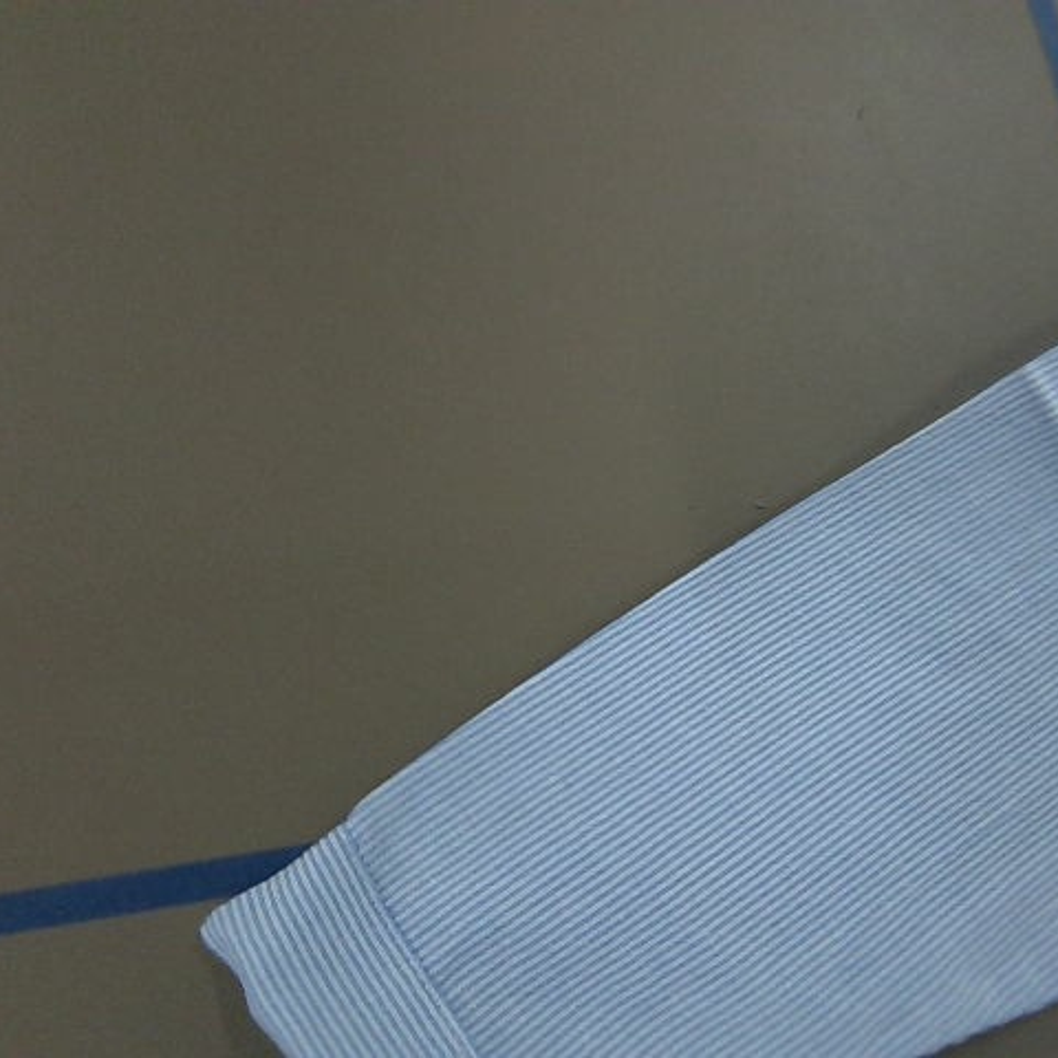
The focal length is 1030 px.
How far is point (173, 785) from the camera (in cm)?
26.5
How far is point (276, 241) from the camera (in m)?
0.303
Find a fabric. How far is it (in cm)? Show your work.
Position in the image: (962, 743)
Edge pixels: (744, 540), (1024, 1012)
Size in the image = √((1024 − 744)² + (1012 − 540)²) = 549 px
Physical size ≈ 15.1 cm
Depth = focal length × physical size ÷ size in the image = 1030 × 15.1 ÷ 549 = 28.3 cm
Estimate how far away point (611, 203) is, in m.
0.323
